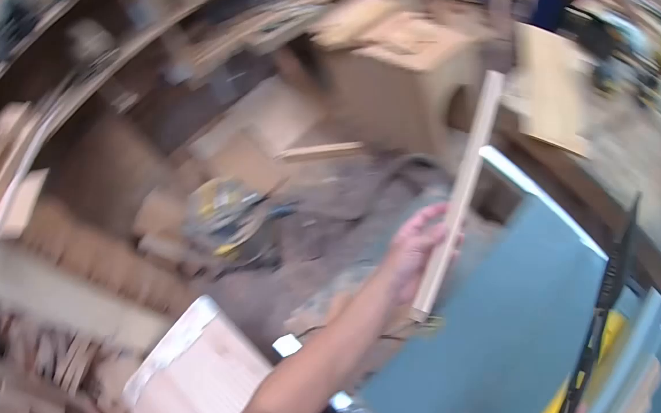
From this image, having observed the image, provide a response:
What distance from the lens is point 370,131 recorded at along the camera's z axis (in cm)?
169.7

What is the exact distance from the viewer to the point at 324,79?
5.509 ft

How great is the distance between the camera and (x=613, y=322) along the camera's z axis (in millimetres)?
486

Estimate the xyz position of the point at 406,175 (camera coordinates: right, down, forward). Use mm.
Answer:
(392, -168, 1814)

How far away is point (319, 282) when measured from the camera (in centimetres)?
161.8

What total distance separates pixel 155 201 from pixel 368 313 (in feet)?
4.007

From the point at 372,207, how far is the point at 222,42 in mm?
1023

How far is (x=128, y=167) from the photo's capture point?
46.46 inches

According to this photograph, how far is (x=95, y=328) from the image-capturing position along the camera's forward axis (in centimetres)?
108.6

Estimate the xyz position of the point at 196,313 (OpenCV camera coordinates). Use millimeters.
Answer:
(-467, 355, 1119)

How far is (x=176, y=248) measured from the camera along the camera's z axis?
1.401 m

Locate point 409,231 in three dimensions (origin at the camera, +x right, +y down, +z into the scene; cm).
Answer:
(10.7, 3.2, 46.9)

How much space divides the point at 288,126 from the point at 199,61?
0.721 metres

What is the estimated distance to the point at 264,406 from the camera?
0.346m

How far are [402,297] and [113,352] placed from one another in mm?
1403

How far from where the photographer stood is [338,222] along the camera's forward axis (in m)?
1.698

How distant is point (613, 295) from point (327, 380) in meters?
0.356
